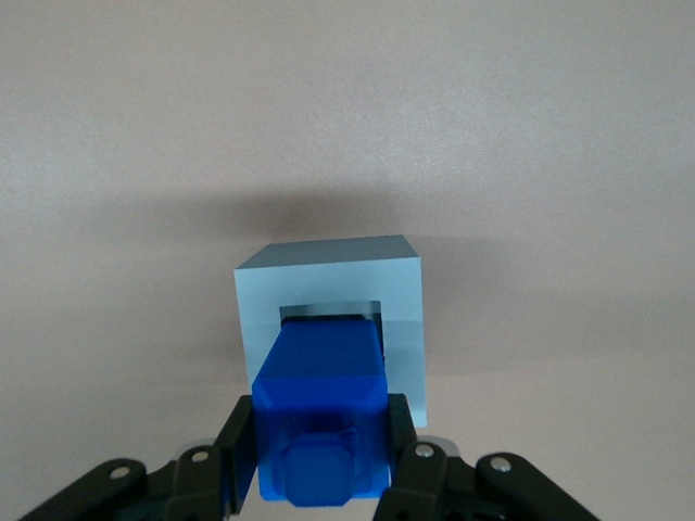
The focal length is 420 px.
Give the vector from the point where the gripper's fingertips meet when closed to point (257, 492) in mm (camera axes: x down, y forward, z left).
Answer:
(122, 159, 62)

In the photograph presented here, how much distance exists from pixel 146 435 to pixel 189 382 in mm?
56

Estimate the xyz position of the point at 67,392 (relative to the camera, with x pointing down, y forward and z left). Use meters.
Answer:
(0.095, 0.301, 0.207)

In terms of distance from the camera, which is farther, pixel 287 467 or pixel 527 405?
pixel 527 405

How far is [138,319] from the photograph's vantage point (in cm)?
28.9

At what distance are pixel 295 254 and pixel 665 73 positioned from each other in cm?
24.9

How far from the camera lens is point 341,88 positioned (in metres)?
0.257

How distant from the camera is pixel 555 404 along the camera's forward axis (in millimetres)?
298

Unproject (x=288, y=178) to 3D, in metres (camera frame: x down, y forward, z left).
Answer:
(-0.053, 0.268, 0.041)

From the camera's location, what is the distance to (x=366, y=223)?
27.4cm

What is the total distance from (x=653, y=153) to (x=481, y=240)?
0.392 feet

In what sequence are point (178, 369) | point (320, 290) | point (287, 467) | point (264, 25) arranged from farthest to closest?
point (178, 369) → point (264, 25) → point (320, 290) → point (287, 467)

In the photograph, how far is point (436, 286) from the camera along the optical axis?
28.2 cm

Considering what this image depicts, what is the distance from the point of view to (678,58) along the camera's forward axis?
0.251 m

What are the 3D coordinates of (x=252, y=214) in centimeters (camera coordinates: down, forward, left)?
(-3.1, 27.3, 6.5)

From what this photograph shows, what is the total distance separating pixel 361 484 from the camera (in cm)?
13.8

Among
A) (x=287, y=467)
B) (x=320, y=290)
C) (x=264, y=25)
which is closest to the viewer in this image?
(x=287, y=467)

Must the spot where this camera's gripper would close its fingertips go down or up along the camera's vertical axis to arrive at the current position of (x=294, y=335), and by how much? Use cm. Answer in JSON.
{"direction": "up", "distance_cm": 2.0}

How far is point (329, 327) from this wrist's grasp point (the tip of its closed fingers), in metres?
0.046

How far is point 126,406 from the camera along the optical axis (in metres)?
0.302

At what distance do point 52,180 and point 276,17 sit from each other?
0.178 meters

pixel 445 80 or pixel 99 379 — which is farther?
pixel 99 379

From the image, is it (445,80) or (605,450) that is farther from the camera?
(605,450)

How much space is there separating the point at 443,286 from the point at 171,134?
202 mm

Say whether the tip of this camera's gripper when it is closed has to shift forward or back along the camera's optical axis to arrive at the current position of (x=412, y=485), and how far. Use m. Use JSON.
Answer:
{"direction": "back", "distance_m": 0.064}

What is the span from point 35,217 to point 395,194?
0.785 feet

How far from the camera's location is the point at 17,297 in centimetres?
28.7
